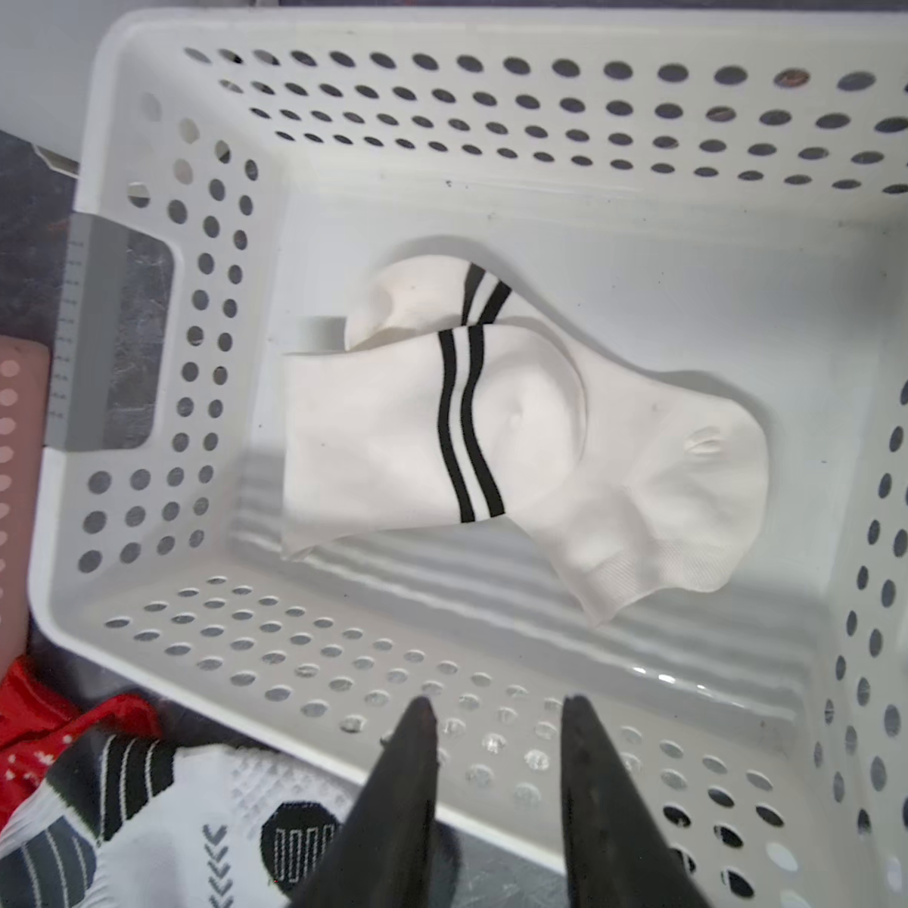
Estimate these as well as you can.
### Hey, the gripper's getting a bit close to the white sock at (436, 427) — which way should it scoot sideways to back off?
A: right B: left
A: right

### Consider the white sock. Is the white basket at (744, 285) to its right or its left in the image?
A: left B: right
B: right

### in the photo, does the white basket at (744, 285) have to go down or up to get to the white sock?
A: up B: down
B: down

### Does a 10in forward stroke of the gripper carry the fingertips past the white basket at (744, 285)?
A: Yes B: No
A: Yes

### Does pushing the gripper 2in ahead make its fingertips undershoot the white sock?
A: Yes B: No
A: Yes

